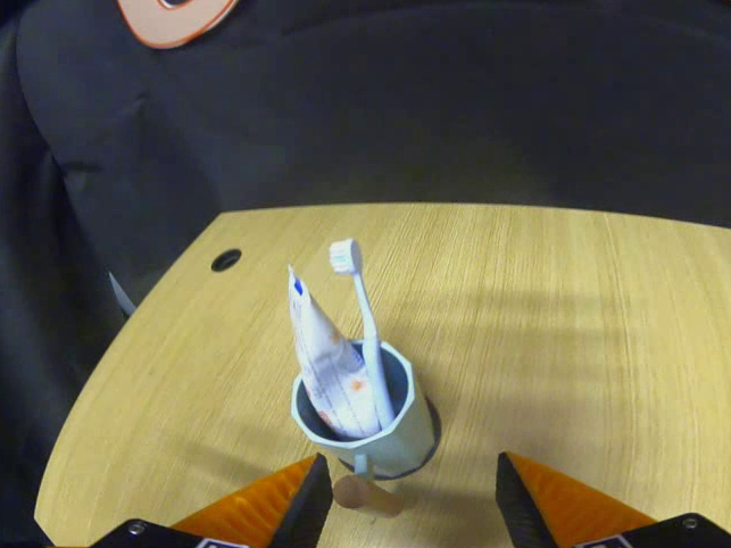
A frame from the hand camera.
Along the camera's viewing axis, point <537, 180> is 455 millimeters out.
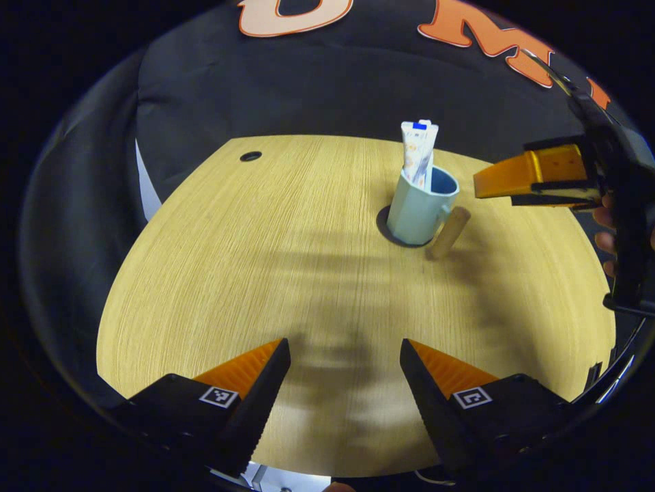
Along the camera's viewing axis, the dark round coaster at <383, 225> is 315 millimeters out.
